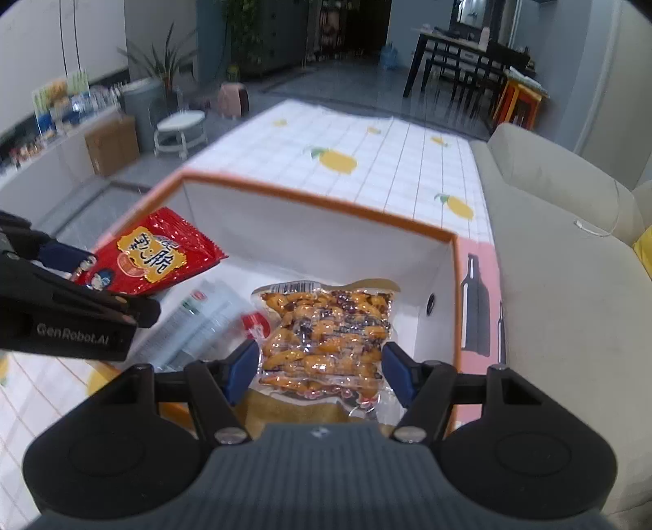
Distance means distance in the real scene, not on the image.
Operator: Can you estimate how far pixel <344, 264> is from pixel <538, 141>?
Robot: 2.7 feet
Operator: How much farther from the camera is pixel <343, 90> than pixel <275, 141>?
Robot: 6.3 feet
Operator: When you look at this picture and think about how far things are from the camera, which would you say is nearer, pixel <538, 141> or pixel <415, 120>?
Robot: pixel <538, 141>
Operator: Compute the norm of the vector from pixel <343, 90> to pixel <503, 69>.
Robot: 5.2 feet
